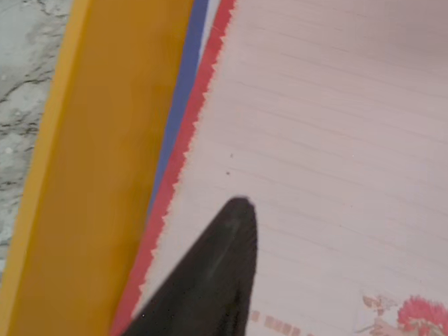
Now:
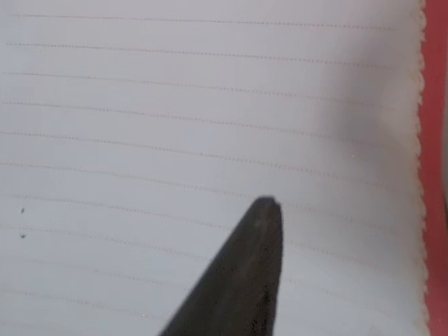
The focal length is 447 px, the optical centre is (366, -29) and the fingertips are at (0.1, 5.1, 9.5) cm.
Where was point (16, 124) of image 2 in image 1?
[236, 96]
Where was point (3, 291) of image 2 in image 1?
[211, 210]
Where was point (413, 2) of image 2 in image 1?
out of view
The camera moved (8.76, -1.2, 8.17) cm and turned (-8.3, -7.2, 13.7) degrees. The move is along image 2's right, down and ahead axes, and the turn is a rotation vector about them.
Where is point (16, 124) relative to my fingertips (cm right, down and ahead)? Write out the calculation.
In image 1: (236, 96)
Lens distortion: small
Corrected for the turn = (236, 96) rotated by (8.3, 7.2, -13.7) degrees = (321, 46)
Shift in x = 321 − 16 = 305 px
Pixels from centre = 321 − 366 = -45 px
Depth = (focal length × move right − pixels from centre × move ahead) / shift = (447 × 8.76 − (-45) × 8.17) / 305 = (3915.72 − (-367.65)) / 305 = 4283.37 / 305 = 14.0 cm
Right of the camera ≈ -11.0 cm
Down from the camera ≈ 4.5 cm
Offset = (right, down, depth) − fingertips = (-11.0, 4.5, 14.0) − (0.1, 5.1, 9.5) = (-11.1, -0.6, 4.5) cm
Would the fingertips close on that exact spot? no
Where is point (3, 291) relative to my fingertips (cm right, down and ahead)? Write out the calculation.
In image 1: (211, 210)
Lens distortion: small
Corrected for the turn = (211, 210) rotated by (8.3, 7.2, -13.7) degrees = (327, 148)
Shift in x = 327 − 3 = 324 px
Pixels from centre = 327 − 366 = -39 px
Depth = (focal length × move right − pixels from centre × move ahead) / shift = (447 × 8.76 − (-39) × 8.17) / 324 = (3915.72 − (-318.63)) / 324 = 4234.35 / 324 = 13.1 cm
Right of the camera ≈ -10.7 cm
Down from the camera ≈ 8.8 cm
Offset = (right, down, depth) − fingertips = (-10.7, 8.8, 13.1) − (0.1, 5.1, 9.5) = (-10.8, 3.7, 3.6) cm
Would the fingertips close on that exact spot? no
